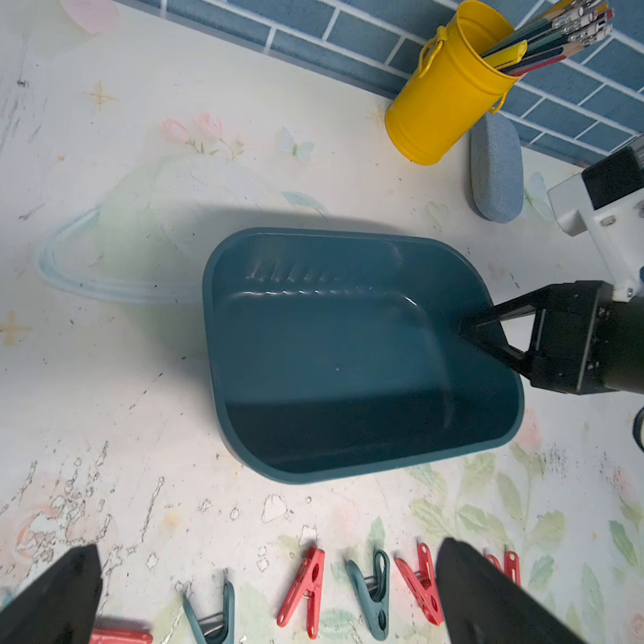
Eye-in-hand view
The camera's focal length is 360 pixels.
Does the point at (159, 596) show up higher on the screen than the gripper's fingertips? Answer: no
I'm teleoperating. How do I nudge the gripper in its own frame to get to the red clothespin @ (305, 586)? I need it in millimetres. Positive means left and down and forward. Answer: -27, +183, +99
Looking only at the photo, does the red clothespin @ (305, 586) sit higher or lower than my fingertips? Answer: lower
